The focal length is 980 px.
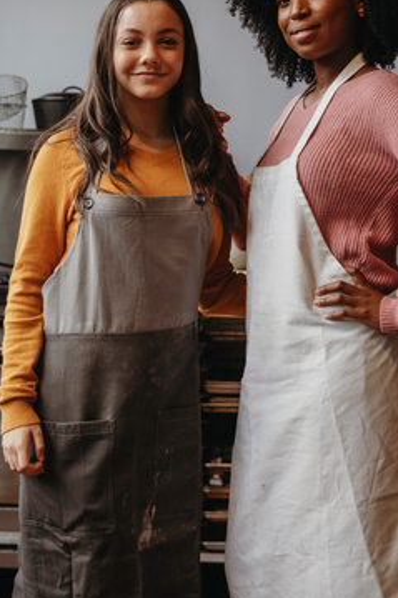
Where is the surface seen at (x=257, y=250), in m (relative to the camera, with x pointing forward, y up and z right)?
(1.71, 0.08, 0.10)

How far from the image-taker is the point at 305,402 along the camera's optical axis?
5.32 feet

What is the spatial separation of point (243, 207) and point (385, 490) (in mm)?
565

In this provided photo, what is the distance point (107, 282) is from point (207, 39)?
6.15 feet

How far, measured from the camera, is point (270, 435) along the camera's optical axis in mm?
1667

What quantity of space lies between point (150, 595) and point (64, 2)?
7.48ft

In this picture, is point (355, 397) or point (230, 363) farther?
point (230, 363)

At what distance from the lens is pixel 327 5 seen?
1.62 m

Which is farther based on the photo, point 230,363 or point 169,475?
point 230,363

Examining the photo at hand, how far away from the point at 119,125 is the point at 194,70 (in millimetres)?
183

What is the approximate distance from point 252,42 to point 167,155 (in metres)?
1.71

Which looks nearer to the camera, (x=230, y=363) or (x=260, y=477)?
(x=260, y=477)

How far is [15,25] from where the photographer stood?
132 inches

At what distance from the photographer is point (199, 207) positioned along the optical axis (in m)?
1.69

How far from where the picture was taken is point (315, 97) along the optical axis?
170 centimetres

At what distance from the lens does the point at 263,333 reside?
1681 mm

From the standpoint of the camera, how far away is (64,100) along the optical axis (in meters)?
3.09

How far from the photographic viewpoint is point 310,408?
5.29 feet

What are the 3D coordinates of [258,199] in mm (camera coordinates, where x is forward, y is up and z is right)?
(1715, 175, 105)

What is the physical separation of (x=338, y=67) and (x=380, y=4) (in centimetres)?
13

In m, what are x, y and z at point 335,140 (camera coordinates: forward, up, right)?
(1.60, 0.26, 0.22)
